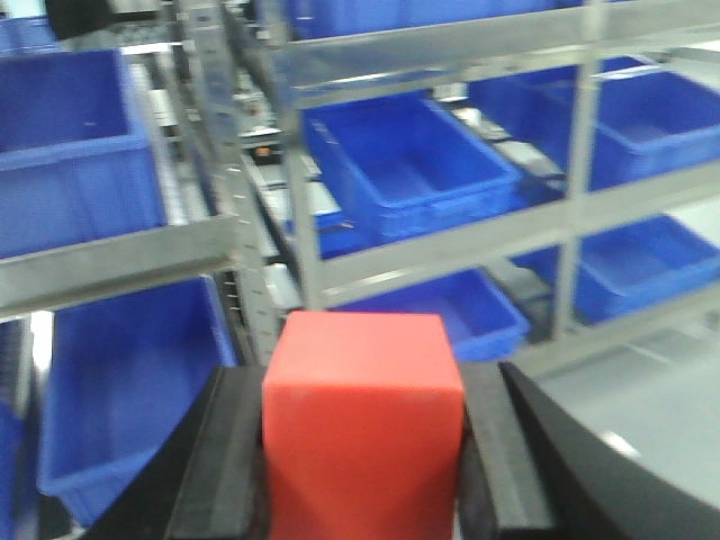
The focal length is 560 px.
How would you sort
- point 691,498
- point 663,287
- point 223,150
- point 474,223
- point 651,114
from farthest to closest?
1. point 651,114
2. point 663,287
3. point 474,223
4. point 223,150
5. point 691,498

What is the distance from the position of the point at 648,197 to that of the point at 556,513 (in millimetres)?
1416

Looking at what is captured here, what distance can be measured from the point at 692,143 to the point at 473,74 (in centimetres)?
63.8

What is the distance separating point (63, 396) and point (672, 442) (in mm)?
1353

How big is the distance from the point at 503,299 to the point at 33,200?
1043 millimetres

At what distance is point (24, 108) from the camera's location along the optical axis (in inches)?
42.94

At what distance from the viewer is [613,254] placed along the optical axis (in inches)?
67.20

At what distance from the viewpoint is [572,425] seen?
0.087 m

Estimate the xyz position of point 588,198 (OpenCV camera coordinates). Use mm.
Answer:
(511, -117, 1256)

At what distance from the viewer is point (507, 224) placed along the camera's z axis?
1203mm

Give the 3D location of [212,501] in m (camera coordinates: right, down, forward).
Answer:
(-0.020, 0.033, 0.074)

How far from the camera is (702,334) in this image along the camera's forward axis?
164.3 centimetres

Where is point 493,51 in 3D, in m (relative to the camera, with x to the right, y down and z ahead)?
(0.240, -0.360, 1.012)

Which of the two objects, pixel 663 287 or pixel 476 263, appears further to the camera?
pixel 663 287

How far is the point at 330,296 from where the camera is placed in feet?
3.642

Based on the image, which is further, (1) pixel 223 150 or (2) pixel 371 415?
(1) pixel 223 150

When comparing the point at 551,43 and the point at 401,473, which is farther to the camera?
the point at 551,43

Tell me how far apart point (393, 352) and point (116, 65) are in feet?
3.791

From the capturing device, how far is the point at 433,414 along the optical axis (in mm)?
89

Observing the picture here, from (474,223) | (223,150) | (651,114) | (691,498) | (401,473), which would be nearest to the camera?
(691,498)

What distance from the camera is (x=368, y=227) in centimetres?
115.8

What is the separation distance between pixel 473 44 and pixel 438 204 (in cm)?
29.9

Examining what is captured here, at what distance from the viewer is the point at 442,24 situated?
3.153ft
